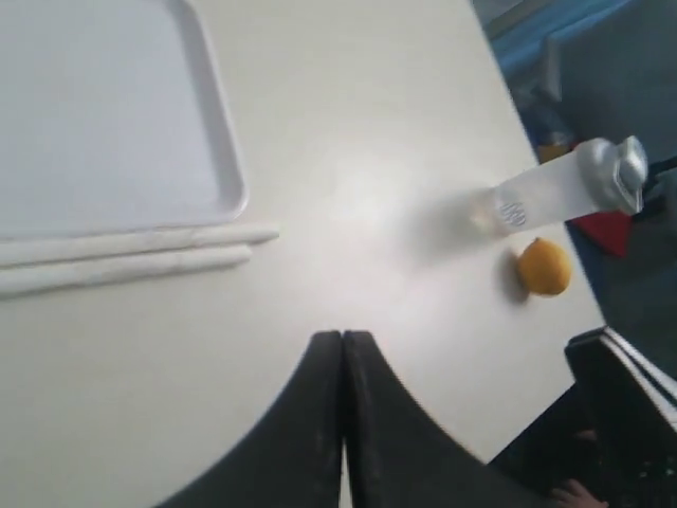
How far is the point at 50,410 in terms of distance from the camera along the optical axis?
0.268 metres

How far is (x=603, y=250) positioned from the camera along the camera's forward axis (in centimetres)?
136.7

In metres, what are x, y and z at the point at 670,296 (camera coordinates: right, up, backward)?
(1.139, -0.227, -1.797)

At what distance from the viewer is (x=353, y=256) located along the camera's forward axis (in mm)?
441

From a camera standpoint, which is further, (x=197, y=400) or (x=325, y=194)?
(x=325, y=194)

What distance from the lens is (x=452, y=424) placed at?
18.25 inches

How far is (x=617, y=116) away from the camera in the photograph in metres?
1.460

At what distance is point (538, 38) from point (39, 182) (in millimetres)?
1309

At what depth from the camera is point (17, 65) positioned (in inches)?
12.02

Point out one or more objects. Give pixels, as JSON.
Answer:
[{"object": "clear bottle", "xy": [550, 195]}]

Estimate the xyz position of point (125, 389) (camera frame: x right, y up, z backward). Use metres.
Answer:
(-0.118, -0.089, -0.293)

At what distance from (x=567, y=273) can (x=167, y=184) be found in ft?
1.475

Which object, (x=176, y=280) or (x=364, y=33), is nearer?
(x=176, y=280)

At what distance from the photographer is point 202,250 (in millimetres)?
348

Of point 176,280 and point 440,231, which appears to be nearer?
point 176,280

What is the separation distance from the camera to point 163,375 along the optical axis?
308 millimetres

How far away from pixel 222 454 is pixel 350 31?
0.412m

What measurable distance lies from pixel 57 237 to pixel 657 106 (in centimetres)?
155.3
